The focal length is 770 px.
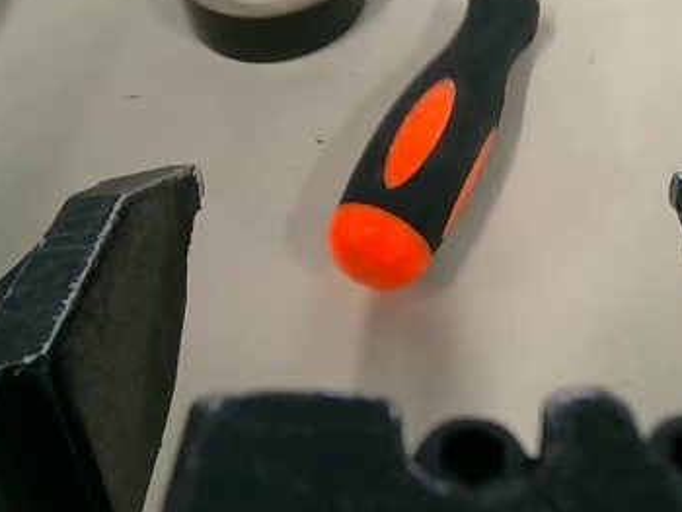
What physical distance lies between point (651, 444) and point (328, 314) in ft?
0.352

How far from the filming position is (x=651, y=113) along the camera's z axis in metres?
0.174

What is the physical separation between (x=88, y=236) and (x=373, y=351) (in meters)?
0.091

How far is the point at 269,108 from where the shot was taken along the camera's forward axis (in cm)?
18.5

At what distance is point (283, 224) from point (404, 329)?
0.116 ft

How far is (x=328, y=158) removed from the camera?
177 millimetres

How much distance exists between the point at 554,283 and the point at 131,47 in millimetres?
119

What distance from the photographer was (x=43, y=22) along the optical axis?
7.92 inches

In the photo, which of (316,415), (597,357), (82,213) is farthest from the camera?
(597,357)

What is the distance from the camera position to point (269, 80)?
0.189m

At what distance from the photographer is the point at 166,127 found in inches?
7.25

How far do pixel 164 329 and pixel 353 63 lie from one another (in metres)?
0.119

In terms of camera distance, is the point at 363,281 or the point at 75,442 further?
the point at 363,281

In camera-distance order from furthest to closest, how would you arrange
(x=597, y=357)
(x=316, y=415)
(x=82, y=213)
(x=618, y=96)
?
(x=618, y=96), (x=597, y=357), (x=82, y=213), (x=316, y=415)

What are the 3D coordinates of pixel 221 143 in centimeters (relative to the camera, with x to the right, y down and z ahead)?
(-2.8, -2.6, 18.1)

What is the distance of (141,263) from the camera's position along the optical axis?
7.9 cm

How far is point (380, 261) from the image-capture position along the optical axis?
0.151 meters

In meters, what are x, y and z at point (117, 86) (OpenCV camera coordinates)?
(-0.054, -0.042, 0.190)

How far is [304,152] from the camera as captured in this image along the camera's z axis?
178 mm

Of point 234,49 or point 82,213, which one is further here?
point 234,49

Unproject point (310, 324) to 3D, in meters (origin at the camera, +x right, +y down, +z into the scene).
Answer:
(-0.006, 0.013, 0.159)

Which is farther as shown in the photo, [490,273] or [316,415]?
[490,273]

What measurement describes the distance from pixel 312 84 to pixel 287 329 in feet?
0.207
